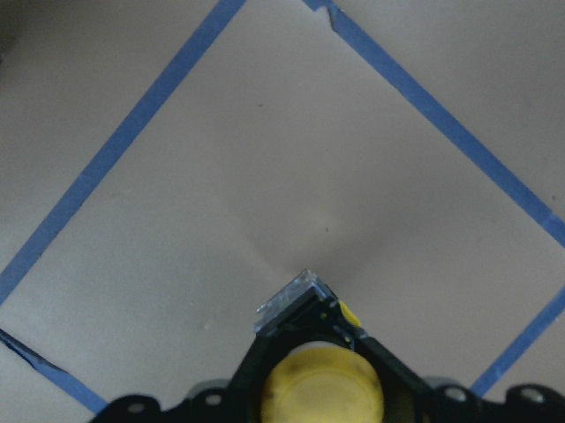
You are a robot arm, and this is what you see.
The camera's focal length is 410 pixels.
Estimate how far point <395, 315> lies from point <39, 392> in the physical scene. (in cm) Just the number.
20.9
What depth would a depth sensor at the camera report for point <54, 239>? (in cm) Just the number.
22.3
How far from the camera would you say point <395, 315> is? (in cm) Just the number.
23.3
